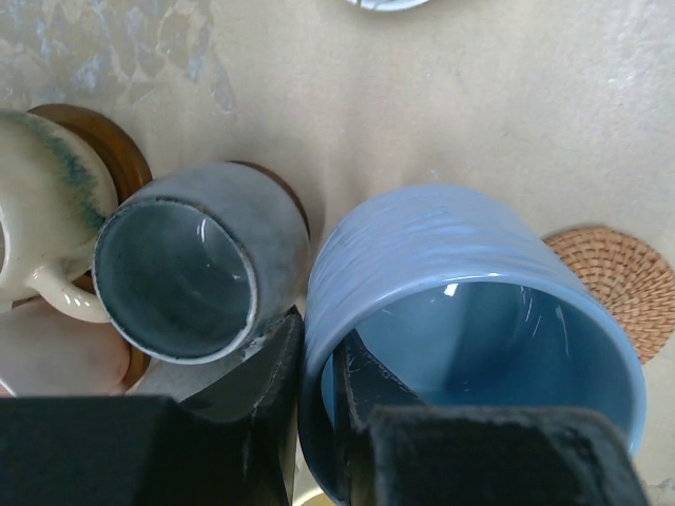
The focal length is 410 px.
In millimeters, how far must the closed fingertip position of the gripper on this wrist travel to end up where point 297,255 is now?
63

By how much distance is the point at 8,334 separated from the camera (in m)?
0.232

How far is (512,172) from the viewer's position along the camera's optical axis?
230 millimetres

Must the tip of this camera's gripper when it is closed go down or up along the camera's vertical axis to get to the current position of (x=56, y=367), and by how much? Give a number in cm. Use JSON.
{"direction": "down", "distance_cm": 4.0}

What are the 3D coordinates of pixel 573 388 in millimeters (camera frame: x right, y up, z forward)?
(77, -44, 135)

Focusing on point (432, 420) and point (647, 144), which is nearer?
point (432, 420)

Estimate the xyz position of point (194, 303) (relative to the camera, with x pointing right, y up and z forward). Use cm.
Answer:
(-8.6, -2.7, 23.6)

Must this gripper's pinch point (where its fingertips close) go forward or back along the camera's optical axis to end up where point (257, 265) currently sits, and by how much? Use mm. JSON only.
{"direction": "forward", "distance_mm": 25}

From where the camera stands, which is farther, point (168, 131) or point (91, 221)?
point (168, 131)

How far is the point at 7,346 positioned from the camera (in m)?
0.224

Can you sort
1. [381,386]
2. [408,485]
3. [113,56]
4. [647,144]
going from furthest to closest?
[113,56], [647,144], [381,386], [408,485]

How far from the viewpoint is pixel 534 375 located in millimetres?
159

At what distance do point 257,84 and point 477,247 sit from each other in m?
0.185

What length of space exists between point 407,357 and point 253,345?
0.074 m

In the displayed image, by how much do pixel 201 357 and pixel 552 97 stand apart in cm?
22.1

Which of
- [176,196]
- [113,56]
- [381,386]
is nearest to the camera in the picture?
[381,386]

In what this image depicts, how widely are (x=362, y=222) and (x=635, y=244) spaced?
0.174 meters

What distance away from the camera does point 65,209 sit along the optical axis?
20.3cm

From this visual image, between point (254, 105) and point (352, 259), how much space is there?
15.5 centimetres

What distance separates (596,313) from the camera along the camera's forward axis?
9.8 cm

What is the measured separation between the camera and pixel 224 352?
18.5 centimetres

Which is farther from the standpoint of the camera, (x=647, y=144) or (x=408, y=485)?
(x=647, y=144)

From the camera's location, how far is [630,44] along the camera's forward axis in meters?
0.203

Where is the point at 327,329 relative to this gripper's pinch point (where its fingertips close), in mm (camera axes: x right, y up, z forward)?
(4, 6, -41)

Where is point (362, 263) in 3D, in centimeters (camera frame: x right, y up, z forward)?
(0.6, -0.2, 12.1)

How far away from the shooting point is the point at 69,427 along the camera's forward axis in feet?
0.104

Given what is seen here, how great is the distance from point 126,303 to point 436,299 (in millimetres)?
147
